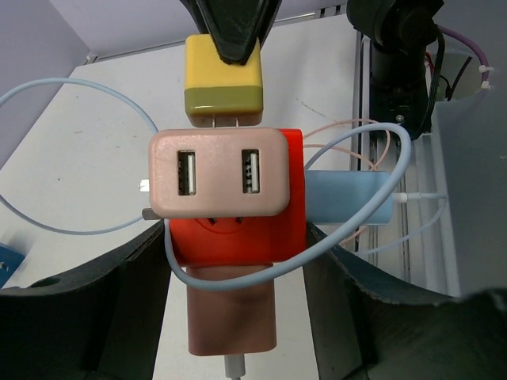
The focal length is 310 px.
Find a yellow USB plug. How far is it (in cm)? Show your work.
Pixel: (224, 78)
Edges: (184, 80), (262, 80)
Span in pixels = 262 - 184 = 78 px
Physical span ≈ 4.1 cm
Depth = focal length · physical span / span in pixels = 310 · 4.1 / 78 = 16.3 cm
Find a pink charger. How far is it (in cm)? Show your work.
Pixel: (217, 172)
Edges: (149, 174), (289, 171)
Span in pixels = √((289 - 149)² + (174 - 171)²) = 140 px
Physical span ≈ 4.0 cm
Depth = focal length · physical span / span in pixels = 310 · 4.0 / 140 = 8.9 cm
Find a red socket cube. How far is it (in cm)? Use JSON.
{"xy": [238, 229], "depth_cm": 12.6}
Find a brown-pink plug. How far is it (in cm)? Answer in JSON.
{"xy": [231, 317], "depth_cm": 13.6}
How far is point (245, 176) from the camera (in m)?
0.090
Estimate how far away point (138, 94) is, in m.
0.626
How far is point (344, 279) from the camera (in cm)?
8.2
